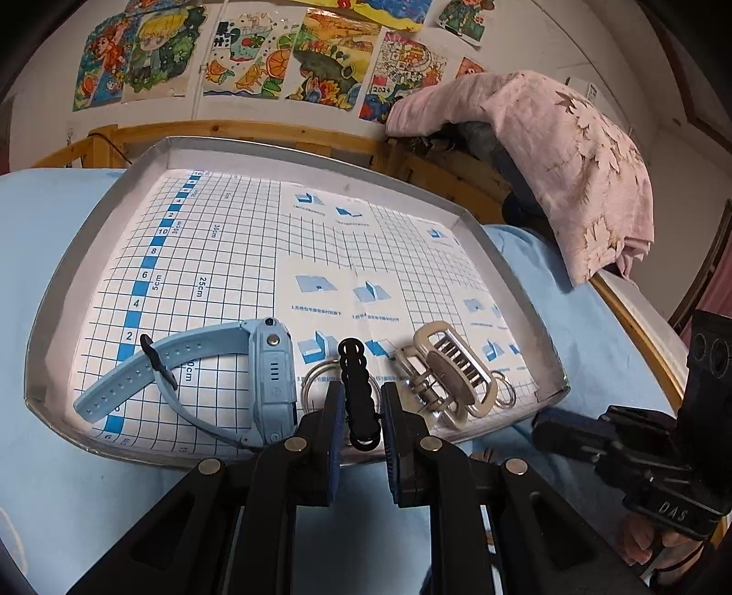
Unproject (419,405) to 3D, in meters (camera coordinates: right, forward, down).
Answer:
(0.031, 0.144, 0.046)

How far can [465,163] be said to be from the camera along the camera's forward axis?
0.619 m

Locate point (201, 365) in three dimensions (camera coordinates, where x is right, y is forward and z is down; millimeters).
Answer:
(-76, 117, 22)

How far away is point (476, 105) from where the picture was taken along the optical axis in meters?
0.400

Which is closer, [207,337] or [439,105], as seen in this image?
[207,337]

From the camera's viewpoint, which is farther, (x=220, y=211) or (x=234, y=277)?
(x=220, y=211)

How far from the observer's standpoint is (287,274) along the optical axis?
0.569 ft

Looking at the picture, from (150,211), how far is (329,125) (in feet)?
2.804

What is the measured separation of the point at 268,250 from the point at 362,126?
89.6 cm

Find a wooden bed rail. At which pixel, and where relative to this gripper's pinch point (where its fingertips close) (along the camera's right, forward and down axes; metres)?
[275, 133], offset (-0.273, 0.587, -0.619)

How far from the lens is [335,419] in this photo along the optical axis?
0.297ft

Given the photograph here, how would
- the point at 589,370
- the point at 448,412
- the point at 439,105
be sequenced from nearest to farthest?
the point at 448,412 < the point at 589,370 < the point at 439,105

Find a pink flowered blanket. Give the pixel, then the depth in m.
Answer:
(572, 151), 0.289 m

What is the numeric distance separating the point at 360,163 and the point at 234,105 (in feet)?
1.609

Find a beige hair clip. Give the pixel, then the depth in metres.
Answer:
[453, 366], 0.132 metres

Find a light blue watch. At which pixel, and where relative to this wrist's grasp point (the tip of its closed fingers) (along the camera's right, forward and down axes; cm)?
[270,375], offset (-3.2, -3.6, -1.5)

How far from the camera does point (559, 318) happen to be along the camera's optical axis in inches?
10.01

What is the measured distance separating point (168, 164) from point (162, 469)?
0.248 m

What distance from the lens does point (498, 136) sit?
38.9 cm

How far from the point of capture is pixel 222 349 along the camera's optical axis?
0.383 feet

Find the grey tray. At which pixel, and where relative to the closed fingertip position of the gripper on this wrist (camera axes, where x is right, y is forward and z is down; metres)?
(151, 160), offset (-0.178, 0.030, -0.169)

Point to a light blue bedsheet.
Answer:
(27, 263)

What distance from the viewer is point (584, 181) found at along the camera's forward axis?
0.279 m
